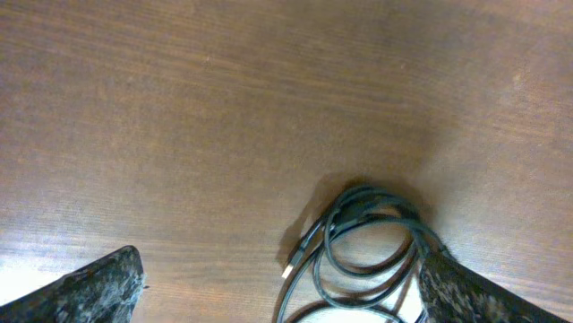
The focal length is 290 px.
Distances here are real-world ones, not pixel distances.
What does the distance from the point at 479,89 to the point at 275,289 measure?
0.26 m

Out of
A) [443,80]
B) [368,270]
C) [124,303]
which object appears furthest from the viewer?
[368,270]

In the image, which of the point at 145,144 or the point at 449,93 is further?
the point at 449,93

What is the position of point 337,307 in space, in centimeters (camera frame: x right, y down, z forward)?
(4.8, 13.8, 27.5)

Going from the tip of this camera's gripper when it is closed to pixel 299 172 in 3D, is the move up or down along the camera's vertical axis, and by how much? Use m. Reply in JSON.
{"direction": "up", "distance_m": 0.024}

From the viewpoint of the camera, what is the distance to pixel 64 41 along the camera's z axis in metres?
0.22

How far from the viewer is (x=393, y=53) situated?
0.25 metres

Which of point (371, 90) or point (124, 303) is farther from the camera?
point (371, 90)

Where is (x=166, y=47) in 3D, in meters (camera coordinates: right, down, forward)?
(-0.096, -0.091, 0.228)

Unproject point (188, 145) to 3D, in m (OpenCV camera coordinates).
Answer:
(-0.082, -0.014, 0.241)

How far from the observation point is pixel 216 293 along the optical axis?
26.4cm

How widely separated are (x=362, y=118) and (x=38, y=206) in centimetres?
27.9

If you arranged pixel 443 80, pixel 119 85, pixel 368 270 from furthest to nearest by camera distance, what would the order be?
1. pixel 368 270
2. pixel 443 80
3. pixel 119 85

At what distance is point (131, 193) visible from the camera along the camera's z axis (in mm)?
242

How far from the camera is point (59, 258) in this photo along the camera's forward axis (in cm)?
24.3

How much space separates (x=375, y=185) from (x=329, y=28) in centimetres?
14.2

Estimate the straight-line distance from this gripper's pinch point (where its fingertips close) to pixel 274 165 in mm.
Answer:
161

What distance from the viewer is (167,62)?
0.23m

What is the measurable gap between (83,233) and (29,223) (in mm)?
42

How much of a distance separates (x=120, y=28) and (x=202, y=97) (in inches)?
3.13

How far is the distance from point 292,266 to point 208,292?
0.08 meters

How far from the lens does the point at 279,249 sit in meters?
0.27

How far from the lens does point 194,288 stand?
261mm

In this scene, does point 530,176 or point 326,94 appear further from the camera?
point 530,176

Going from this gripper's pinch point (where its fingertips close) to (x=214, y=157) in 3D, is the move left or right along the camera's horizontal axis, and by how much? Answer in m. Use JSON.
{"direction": "left", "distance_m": 0.061}

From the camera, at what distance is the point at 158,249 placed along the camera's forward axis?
0.25 m

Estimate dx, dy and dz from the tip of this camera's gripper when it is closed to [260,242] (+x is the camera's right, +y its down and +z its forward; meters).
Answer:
(-0.024, 0.039, 0.166)
